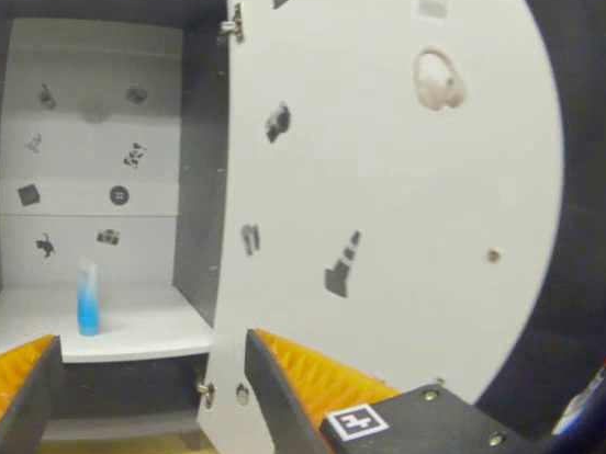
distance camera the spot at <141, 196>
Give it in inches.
25.5 inches
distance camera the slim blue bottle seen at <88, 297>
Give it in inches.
17.0 inches
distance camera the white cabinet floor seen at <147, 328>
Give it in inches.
20.0 inches
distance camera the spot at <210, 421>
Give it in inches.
18.8 inches
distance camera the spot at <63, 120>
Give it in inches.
20.9 inches
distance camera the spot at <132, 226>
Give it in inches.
25.4 inches
